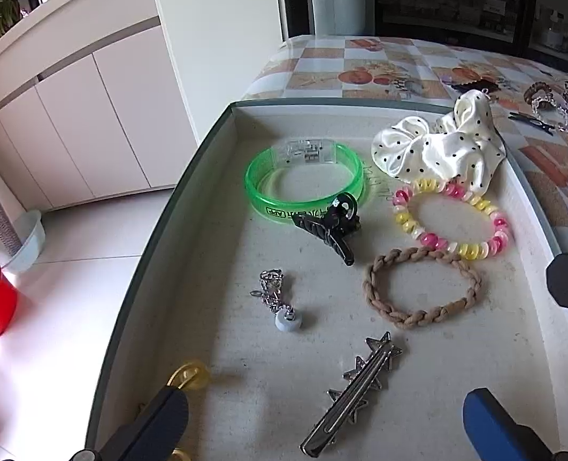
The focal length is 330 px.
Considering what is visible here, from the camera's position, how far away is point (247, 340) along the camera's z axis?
14.9 cm

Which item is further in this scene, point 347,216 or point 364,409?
point 347,216

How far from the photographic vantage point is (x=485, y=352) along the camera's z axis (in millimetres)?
127

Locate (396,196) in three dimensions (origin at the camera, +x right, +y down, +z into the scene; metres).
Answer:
(0.068, -0.022, 0.193)

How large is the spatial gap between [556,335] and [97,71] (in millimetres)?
1110

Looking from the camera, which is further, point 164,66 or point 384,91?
point 164,66

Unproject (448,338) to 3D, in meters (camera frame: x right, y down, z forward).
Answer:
(0.077, 0.049, 0.135)

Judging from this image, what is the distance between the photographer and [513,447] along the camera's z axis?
2.16 inches

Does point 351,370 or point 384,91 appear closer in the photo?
point 351,370

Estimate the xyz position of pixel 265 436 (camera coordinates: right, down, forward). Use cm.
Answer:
(-1.0, 8.4, 11.7)

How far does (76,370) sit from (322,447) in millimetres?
983

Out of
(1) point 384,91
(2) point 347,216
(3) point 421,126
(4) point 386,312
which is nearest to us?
(4) point 386,312

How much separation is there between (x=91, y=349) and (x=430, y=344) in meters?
0.990

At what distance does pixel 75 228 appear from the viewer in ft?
3.994

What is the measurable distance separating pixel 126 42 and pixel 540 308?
100.1 centimetres

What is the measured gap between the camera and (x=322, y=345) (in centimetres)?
14.2

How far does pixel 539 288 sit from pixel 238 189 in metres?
0.200

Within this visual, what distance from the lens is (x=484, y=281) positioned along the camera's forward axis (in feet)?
0.504

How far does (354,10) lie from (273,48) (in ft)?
0.608

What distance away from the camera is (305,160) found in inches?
9.23

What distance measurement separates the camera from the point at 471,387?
0.383ft

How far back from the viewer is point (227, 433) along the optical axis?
11.9cm

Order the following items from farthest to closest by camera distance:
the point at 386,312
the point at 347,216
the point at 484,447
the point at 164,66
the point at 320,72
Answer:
the point at 164,66, the point at 320,72, the point at 347,216, the point at 386,312, the point at 484,447
